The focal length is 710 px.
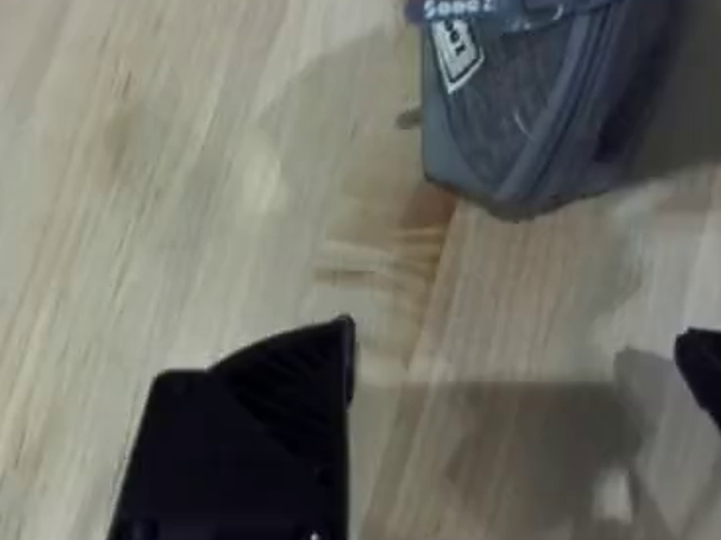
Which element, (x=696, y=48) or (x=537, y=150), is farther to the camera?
(x=696, y=48)

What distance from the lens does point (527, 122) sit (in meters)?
0.23

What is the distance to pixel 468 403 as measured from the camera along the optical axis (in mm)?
265

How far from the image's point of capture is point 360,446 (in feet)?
0.87

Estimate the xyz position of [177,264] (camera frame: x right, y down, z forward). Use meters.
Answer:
(-0.073, -0.002, 0.287)

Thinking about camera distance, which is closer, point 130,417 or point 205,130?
point 130,417

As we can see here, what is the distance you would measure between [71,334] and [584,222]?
0.21 m

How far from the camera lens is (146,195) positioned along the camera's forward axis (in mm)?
295

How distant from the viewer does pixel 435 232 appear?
11.09 inches

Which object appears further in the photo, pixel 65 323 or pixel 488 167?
pixel 65 323

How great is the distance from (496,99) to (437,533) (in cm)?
15.3

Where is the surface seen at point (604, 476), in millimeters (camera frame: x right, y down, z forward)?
(88, 74, 256)

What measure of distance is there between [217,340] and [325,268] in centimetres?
5.1

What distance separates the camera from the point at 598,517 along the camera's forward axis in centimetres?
25.2

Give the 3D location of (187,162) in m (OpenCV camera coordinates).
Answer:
(-0.071, -0.044, 0.297)

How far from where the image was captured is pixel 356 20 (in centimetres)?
30.6

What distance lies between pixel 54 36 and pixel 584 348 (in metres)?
0.26

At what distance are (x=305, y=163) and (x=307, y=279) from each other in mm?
48

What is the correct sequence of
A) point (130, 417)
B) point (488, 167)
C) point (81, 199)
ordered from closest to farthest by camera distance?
point (488, 167) < point (130, 417) < point (81, 199)

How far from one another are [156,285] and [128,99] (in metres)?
0.08

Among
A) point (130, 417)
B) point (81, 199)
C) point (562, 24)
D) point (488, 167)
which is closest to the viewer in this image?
point (562, 24)

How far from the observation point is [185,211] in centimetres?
29.2

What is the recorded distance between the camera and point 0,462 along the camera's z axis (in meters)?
0.27
